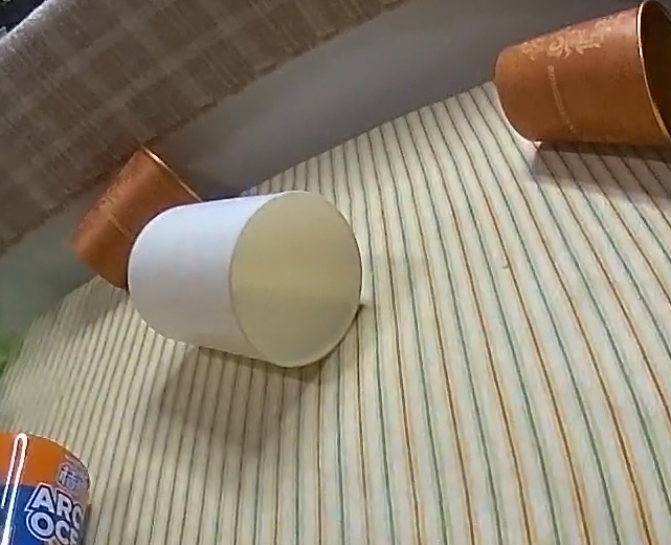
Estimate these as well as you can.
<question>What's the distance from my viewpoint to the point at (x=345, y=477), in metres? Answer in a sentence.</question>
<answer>Relative to the camera, the point at (x=345, y=477) sits at a depth of 0.228 metres.</answer>
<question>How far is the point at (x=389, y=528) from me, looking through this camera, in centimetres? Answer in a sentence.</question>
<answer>The camera is separated from the point at (x=389, y=528) by 20.3 centimetres.</answer>
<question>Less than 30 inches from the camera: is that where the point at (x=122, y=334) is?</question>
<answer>Yes.</answer>
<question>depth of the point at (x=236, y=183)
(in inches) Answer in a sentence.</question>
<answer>The point at (x=236, y=183) lies at roughly 18.5 inches from the camera.</answer>
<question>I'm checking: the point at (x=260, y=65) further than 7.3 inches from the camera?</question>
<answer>Yes.</answer>
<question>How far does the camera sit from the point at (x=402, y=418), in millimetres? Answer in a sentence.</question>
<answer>Seen from the camera, the point at (x=402, y=418) lies at a depth of 237 millimetres.</answer>
